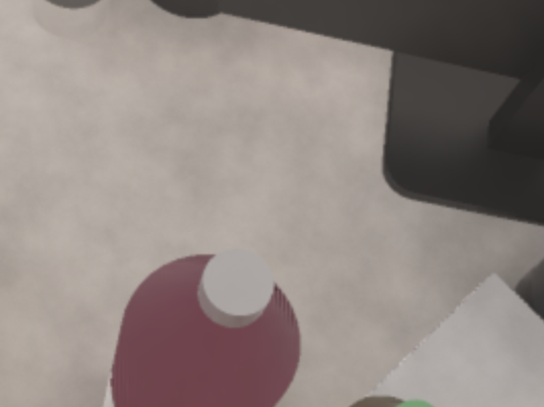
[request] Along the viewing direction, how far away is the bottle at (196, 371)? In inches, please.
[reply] 19.3 in
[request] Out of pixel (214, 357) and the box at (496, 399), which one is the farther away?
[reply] The box at (496, 399)
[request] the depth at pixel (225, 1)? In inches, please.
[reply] 31.0 in
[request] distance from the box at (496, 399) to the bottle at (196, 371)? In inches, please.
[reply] 12.6 in
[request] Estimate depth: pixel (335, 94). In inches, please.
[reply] 34.6 in
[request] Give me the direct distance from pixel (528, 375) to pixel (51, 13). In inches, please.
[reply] 17.1 in
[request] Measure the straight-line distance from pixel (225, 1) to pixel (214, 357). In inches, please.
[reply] 14.6 in
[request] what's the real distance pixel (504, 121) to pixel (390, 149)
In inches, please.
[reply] 3.5 in
